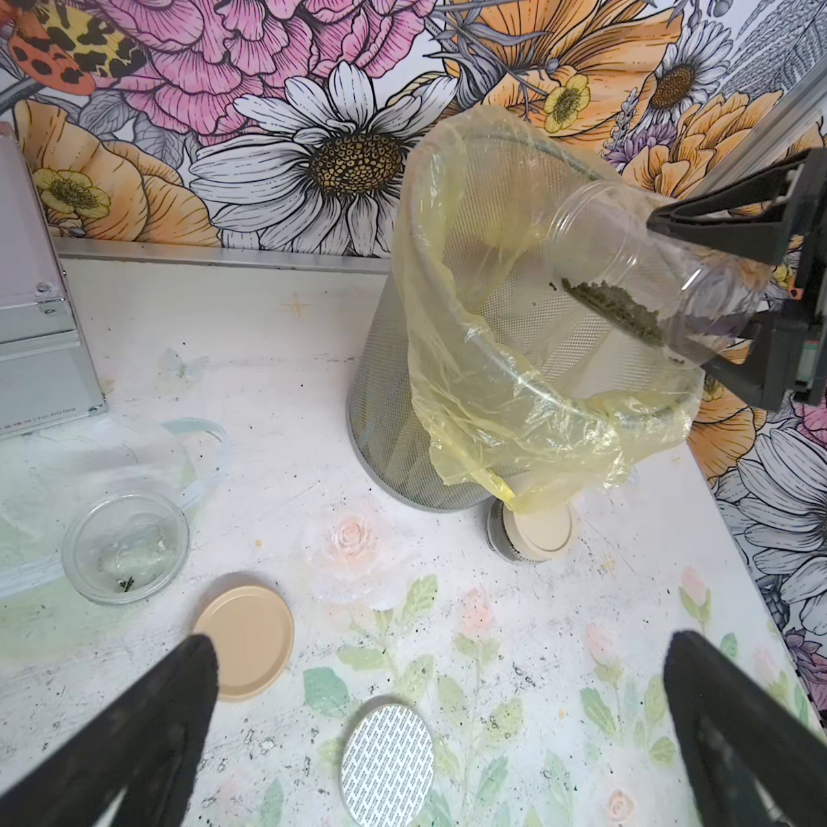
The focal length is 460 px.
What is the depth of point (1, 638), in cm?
33.4
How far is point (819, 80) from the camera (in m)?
0.613
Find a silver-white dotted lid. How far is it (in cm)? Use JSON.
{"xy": [386, 777], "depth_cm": 38.5}
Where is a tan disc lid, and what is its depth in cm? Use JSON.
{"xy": [244, 621], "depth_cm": 38.8}
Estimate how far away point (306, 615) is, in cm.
41.9
